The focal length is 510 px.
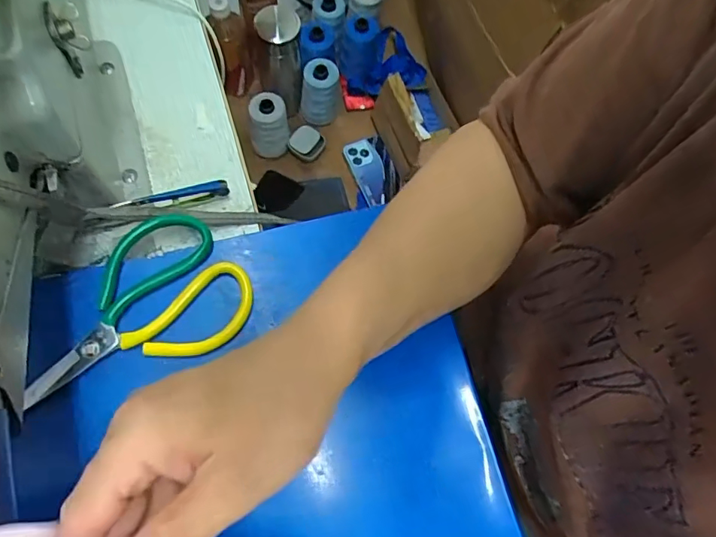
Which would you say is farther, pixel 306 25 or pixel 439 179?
pixel 306 25

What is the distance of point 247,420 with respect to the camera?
195mm

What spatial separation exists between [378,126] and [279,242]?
55.6 cm

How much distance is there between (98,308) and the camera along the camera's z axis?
0.368m

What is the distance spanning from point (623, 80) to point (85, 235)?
39.6 cm

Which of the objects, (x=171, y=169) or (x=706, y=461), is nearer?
(x=706, y=461)

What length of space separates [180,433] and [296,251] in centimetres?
23.6

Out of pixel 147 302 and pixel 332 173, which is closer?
pixel 147 302

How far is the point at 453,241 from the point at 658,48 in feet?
0.439

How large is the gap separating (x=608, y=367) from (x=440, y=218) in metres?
0.125

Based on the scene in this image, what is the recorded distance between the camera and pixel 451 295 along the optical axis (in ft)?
1.030

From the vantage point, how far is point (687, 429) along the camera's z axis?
26.2 cm

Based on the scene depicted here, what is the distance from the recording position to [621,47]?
10.14 inches

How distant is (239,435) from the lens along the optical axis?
19.2cm

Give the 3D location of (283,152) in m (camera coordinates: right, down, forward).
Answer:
(-0.133, -0.205, 0.890)

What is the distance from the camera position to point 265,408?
0.652 feet

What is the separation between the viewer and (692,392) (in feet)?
0.848

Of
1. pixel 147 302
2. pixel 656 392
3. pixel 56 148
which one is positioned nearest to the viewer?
pixel 656 392

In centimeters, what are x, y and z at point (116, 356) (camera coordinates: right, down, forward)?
(-18.0, 6.6, 36.7)

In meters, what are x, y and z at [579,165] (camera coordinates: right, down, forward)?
(0.123, -0.058, 0.293)

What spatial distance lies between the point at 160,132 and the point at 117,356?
8.28 inches

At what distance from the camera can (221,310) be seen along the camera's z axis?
0.390m

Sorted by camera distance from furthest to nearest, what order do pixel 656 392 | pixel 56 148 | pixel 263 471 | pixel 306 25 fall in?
pixel 306 25 → pixel 56 148 → pixel 656 392 → pixel 263 471
